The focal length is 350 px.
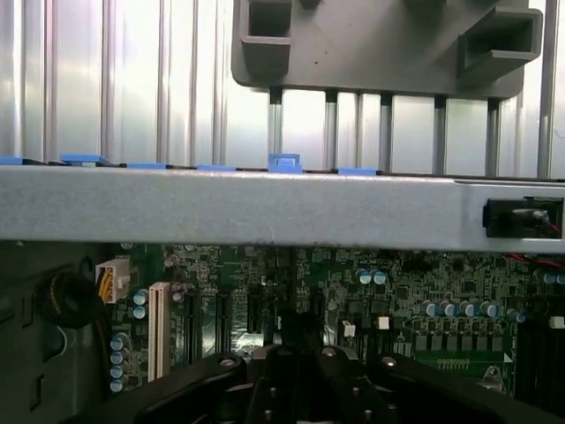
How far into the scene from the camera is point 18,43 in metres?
0.236

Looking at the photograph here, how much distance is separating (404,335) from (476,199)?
0.177m

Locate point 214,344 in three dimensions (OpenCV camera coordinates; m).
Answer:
(-0.045, 0.084, 0.228)

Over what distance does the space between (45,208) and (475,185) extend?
9.8 cm

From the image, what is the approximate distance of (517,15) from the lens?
20.5cm

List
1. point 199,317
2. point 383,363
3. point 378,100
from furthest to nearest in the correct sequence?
point 378,100 > point 199,317 > point 383,363

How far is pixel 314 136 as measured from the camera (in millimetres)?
246

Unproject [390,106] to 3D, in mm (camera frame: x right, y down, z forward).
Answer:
(78, -79, 249)

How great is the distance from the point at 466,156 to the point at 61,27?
29.9 cm

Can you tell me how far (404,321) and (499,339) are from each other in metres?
0.064

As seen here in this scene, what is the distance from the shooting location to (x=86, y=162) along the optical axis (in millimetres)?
99

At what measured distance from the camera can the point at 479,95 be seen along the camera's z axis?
9.72 inches

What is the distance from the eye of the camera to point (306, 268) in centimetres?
23.0

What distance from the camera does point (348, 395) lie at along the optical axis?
0.270 feet

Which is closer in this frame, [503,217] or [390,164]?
[503,217]

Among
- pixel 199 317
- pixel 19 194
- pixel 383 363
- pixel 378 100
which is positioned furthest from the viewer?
pixel 378 100

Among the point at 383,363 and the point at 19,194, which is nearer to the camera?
the point at 19,194

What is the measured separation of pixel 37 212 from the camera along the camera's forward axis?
3.02 inches

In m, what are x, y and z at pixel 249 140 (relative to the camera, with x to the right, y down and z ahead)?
(-0.023, -0.053, 0.244)

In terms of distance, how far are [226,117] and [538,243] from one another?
20.4cm

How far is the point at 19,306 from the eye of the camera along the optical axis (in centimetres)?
15.5

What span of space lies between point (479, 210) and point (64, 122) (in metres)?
0.261
